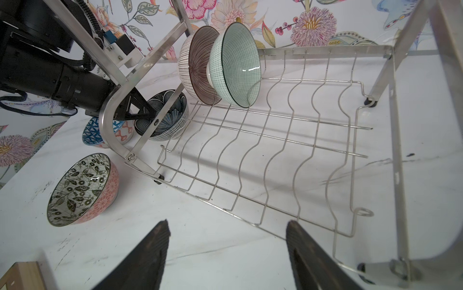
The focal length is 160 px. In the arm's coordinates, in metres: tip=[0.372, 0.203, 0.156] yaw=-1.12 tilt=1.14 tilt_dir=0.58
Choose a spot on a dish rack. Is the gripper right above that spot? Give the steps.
Dish rack: at (104, 126)
Spot straight below the gripper: (255, 250)
Gap right in the picture: about -0.157 m
Gap up in the picture: about 0.117 m
Picture right, in the arm's axes = (cos(yaw), sin(yaw)) = (cos(-1.12), sin(-1.12)) = (0.436, -0.900)
Picture up, in the arm's axes = (-sin(yaw), cos(yaw)) = (0.900, 0.436)
Move = gap right * picture right + gap up * picture up = -0.157 * (0.436, -0.900) + 0.117 * (0.900, 0.436) = (0.037, 0.192) m
Goal = tip + move = (0.372, 0.203) + (0.037, 0.192) = (0.409, 0.395) m
Distance to move = sqrt(0.037^2 + 0.192^2) = 0.196 m
Lined up (within 0.02 m)? 0.196 >= 0.02, so no
